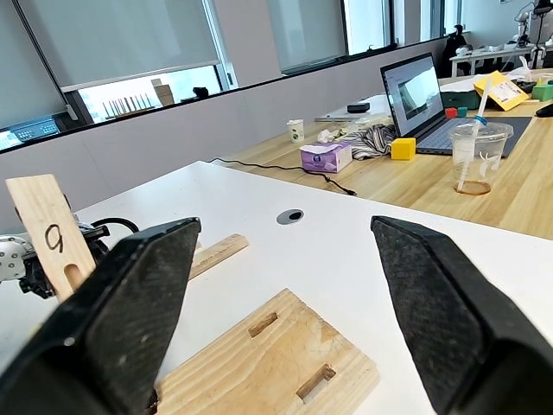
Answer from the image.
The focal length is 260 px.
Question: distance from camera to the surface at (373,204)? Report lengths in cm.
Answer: 50.8 cm

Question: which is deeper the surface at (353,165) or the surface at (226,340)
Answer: the surface at (353,165)

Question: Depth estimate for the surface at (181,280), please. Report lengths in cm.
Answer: 8.4 cm

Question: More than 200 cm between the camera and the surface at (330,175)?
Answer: no

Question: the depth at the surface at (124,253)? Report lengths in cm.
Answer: 6.6 cm

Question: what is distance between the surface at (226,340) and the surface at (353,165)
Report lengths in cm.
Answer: 61.0 cm

